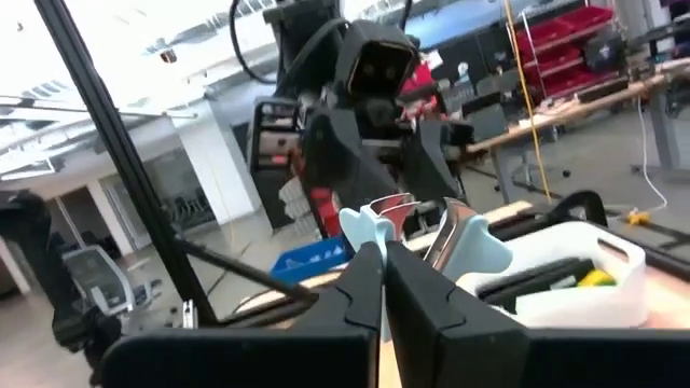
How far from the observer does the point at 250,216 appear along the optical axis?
17.457 feet

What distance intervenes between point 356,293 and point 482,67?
4634mm

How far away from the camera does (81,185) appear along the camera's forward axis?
4530mm

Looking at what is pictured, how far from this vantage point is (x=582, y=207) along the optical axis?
65.2cm

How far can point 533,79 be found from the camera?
389.9 centimetres

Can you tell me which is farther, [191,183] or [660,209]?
[191,183]

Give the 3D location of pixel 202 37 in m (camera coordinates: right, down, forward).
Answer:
(-1.769, -1.948, 4.247)

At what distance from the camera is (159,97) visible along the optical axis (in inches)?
185.21

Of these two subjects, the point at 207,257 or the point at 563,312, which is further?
the point at 207,257

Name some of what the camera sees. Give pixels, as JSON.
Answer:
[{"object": "claw-shaped pale-blue staple remover", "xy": [478, 251]}]

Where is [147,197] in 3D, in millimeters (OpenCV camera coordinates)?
(-370, 4, 644)

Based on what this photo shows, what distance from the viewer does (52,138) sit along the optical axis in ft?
14.333

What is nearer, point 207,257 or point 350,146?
point 350,146

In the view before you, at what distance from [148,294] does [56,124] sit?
2.833 m

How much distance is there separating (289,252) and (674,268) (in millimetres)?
2229

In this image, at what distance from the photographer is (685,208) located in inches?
82.74

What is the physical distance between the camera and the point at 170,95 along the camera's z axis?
4.779m

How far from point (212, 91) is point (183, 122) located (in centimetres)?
63.0
